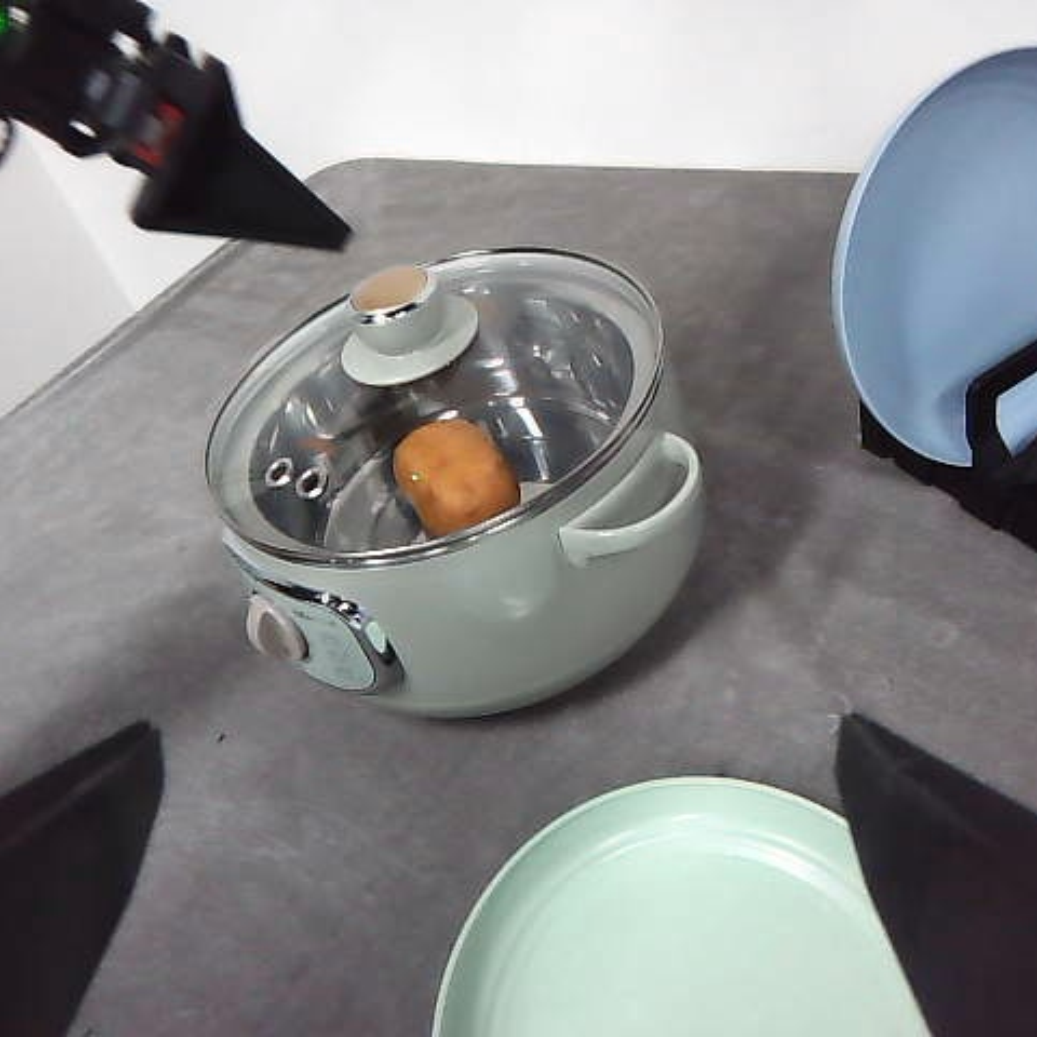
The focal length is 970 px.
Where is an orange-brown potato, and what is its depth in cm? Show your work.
Position in the image: (454, 476)
Edges: (407, 497), (497, 451)
Apparent size = √((497 − 407)² + (497 − 451)²) = 101 px
Actual size ≈ 5.5 cm
Depth = focal length × actual size ÷ apparent size = 970 × 5.5 ÷ 101 = 52.8 cm
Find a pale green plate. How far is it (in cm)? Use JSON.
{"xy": [685, 906], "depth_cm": 40.4}
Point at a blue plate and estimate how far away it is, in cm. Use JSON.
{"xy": [1012, 204], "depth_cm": 49.9}
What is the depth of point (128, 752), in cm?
10.1
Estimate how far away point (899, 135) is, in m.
0.450
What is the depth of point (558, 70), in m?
0.882
